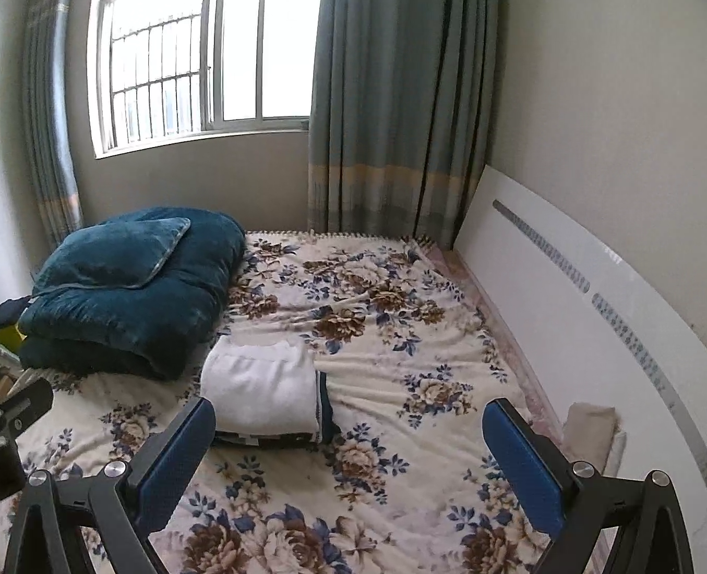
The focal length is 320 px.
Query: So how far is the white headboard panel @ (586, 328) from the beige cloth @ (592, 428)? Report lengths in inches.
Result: Straight line: 11.6 inches.
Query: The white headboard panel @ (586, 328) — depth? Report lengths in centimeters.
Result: It's 76.2 centimeters away.
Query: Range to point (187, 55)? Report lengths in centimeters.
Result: Estimated at 134.1 centimeters.
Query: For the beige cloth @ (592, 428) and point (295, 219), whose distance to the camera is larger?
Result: That's point (295, 219).
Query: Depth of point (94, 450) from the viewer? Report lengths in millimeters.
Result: About 555 millimeters.
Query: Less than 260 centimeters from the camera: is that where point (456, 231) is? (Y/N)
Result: Y.
